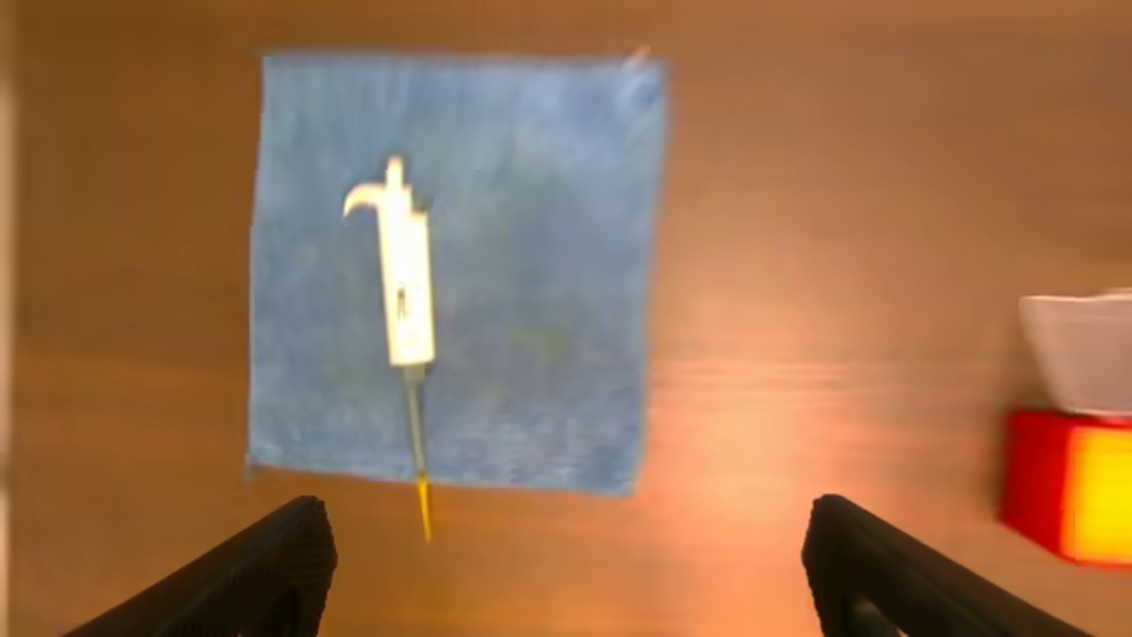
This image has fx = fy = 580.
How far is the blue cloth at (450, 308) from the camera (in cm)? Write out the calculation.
True span ≈ 30.3 cm
Opposite edges: (439, 482), (466, 56)
Apparent span = sqrt((466 - 439)^2 + (482 - 56)^2) = 427 px
Distance = focal length * true span / apparent span = 580 * 30.3 / 427 = 41.2 cm
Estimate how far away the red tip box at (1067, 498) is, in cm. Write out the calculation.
True span ≈ 8.7 cm
Opposite edges: (1063, 558), (1074, 414)
Apparent span = sqrt((1074 - 1063)^2 + (558 - 414)^2) = 144 px
Distance = focal length * true span / apparent span = 580 * 8.7 / 144 = 35.0 cm
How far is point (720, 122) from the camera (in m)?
0.396
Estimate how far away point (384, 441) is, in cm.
41.8
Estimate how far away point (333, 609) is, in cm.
42.7
